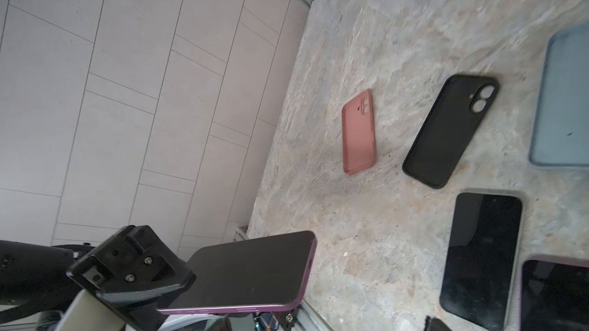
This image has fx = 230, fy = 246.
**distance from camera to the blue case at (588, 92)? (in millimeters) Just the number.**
241

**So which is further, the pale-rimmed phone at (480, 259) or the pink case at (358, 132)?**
pink case

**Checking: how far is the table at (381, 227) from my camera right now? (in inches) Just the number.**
15.6

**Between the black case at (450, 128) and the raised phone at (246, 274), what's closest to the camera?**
raised phone

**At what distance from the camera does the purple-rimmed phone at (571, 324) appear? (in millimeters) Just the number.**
219

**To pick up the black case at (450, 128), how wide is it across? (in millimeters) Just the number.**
74

